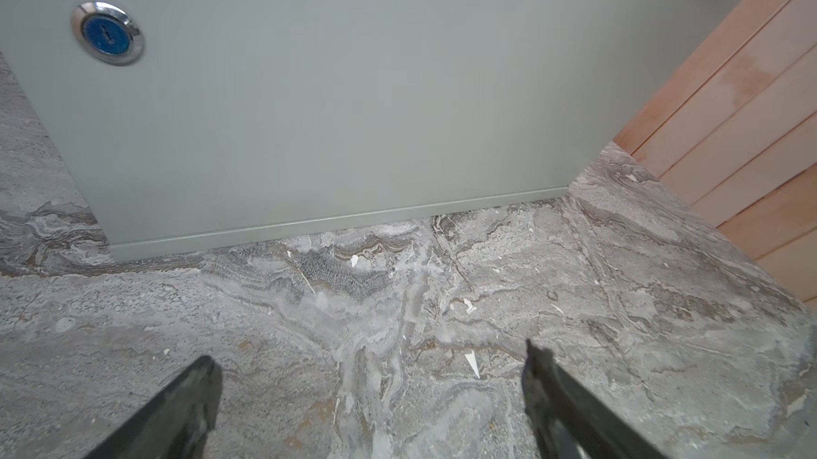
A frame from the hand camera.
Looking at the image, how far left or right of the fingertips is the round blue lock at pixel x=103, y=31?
0.119 metres left.
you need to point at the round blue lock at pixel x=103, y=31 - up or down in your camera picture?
Up.
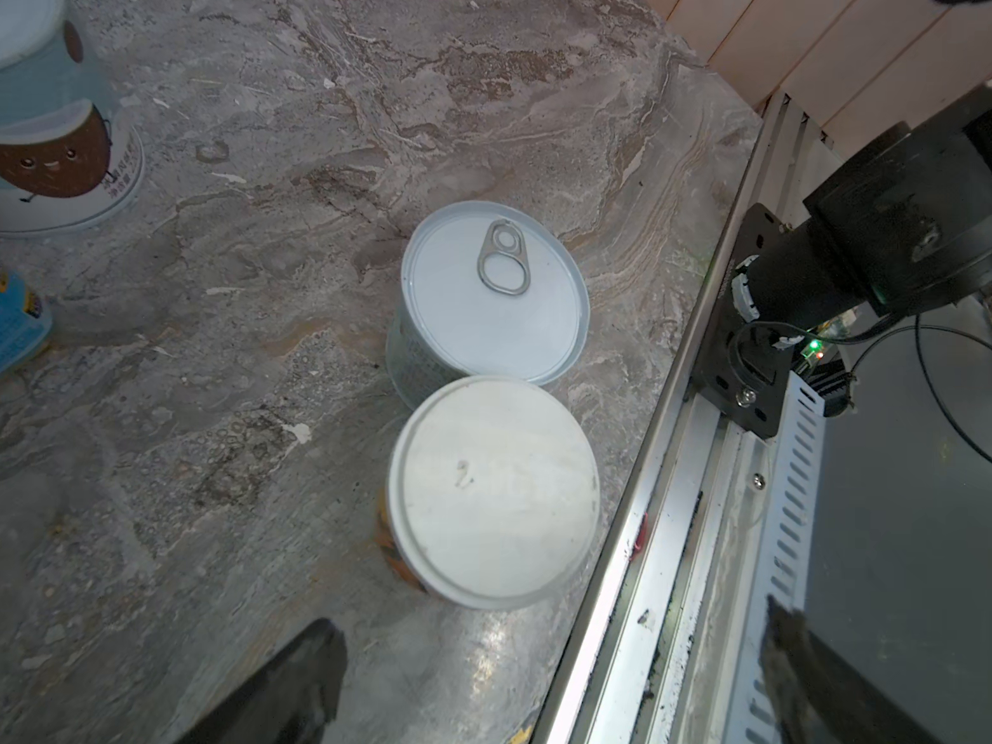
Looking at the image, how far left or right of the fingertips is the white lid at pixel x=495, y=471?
0.015 metres left.
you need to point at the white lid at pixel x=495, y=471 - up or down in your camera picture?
Up.
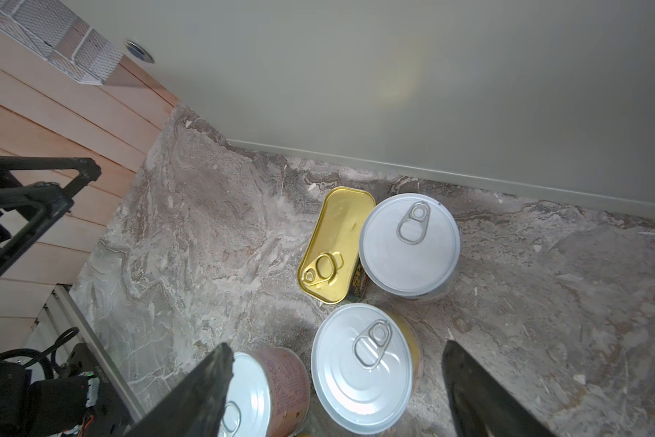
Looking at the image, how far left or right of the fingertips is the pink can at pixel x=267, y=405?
0.050 metres left.
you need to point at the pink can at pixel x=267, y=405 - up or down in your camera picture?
Down.
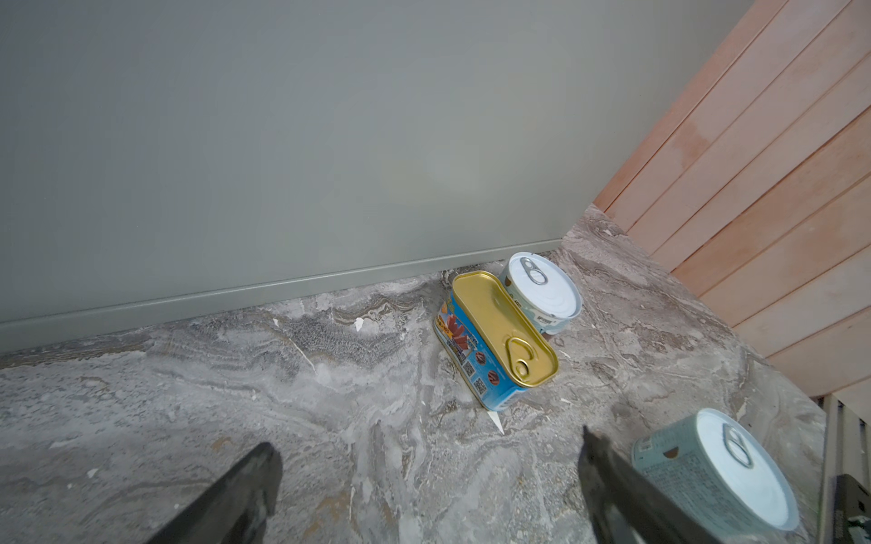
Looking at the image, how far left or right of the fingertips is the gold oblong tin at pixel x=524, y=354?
0.078 metres right.
